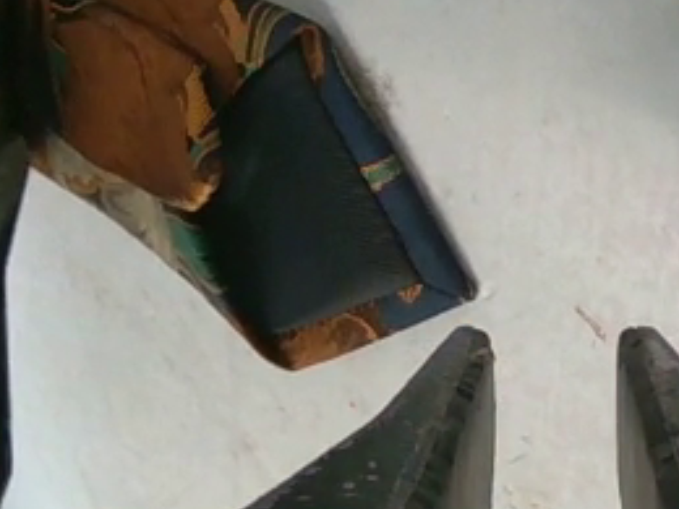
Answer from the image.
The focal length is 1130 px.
1. Say the depth of the spot at <215, 150>.
22 cm.
2. Give an estimate of the distance between the spot at <544, 40> and the spot at <210, 181>.
8 cm.
3. How far from the camera would you say the spot at <369, 484> is?
9 cm.
4. Distance from camera to the spot at <578, 390> minus distance to the spot at <544, 40>: what is it?
3 cm.
5. What's the depth of the spot at <573, 48> in this frame?
16 cm.
